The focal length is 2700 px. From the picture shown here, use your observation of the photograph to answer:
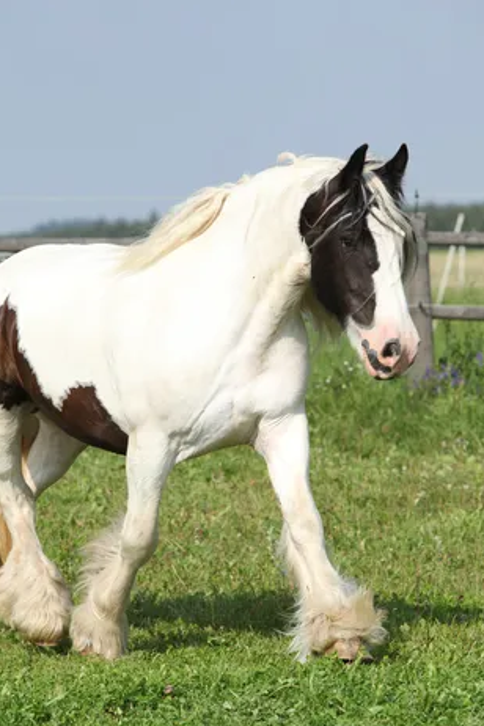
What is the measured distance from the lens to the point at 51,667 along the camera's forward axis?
11.9m

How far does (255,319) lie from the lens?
1086 cm

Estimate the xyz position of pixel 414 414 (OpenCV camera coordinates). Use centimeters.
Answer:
(139, 41, 2178)

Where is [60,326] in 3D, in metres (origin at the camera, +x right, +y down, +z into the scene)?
(-0.82, -0.17, 12.13)

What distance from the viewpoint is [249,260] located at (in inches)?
432

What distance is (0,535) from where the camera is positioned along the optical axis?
530 inches

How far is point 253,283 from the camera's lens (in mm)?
10897

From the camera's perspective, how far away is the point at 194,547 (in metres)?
15.8

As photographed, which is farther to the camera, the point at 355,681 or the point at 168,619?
the point at 168,619

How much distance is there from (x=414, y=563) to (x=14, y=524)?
2.86 m

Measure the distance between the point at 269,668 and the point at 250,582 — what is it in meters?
3.49

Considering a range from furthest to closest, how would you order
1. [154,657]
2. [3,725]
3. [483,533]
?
[483,533] > [154,657] > [3,725]

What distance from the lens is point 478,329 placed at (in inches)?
1006

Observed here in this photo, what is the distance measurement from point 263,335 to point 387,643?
1.98m

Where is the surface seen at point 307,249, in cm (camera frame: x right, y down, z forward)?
(26, -45, 1067)

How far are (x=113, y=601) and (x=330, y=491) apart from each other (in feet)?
20.9

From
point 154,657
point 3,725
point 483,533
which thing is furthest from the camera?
point 483,533

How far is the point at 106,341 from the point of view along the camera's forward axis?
11583 mm

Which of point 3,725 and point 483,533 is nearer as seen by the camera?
point 3,725

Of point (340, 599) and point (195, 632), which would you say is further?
point (195, 632)

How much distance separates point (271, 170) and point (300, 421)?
108cm

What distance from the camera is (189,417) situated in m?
11.0

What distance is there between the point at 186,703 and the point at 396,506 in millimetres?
7302
